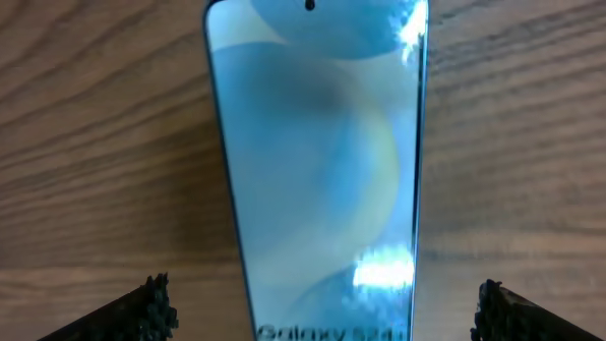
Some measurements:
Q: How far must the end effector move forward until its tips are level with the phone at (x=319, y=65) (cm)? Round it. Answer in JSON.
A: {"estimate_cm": 5}
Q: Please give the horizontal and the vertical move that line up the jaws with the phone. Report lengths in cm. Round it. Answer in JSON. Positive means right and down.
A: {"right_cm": 0, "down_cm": -6}
